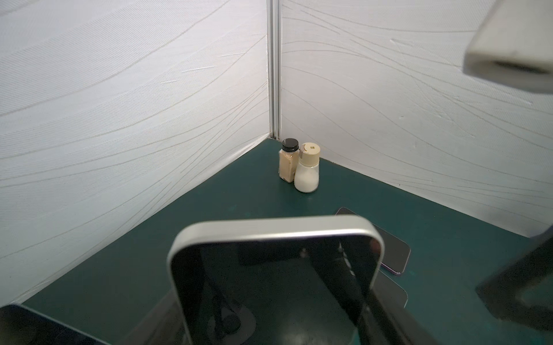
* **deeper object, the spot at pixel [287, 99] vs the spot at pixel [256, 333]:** the spot at pixel [287, 99]
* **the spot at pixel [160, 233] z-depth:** 42.1cm
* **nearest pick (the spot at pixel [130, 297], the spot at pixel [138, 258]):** the spot at pixel [130, 297]
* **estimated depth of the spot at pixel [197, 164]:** 53.3cm
